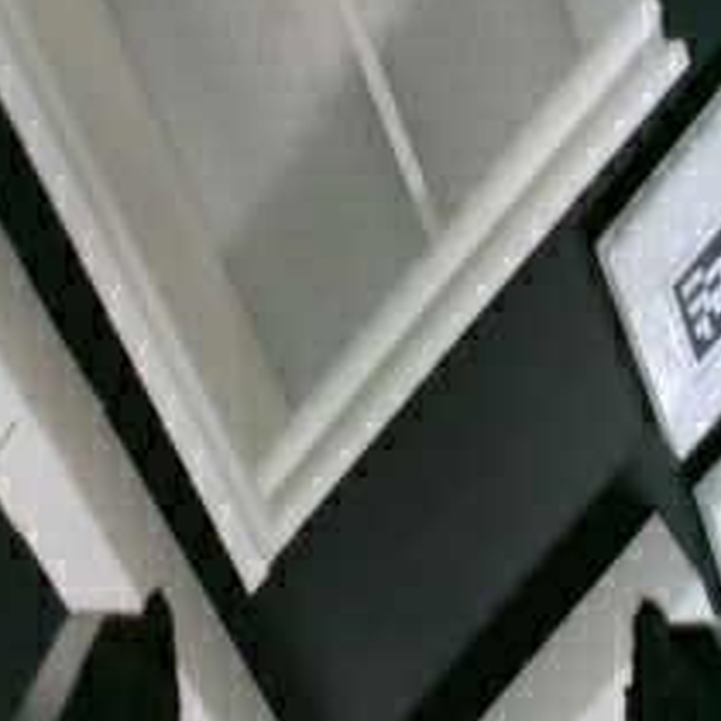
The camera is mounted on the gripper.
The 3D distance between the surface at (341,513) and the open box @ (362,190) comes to 7.1 centimetres.
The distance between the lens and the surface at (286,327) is 19.7 centimetres.
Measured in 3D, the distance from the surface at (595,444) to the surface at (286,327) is 12.1 centimetres.
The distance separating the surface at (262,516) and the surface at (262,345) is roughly 5.7 centimetres.
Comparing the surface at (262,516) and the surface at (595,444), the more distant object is the surface at (595,444).
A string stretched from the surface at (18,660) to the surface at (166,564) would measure 7.6 centimetres.
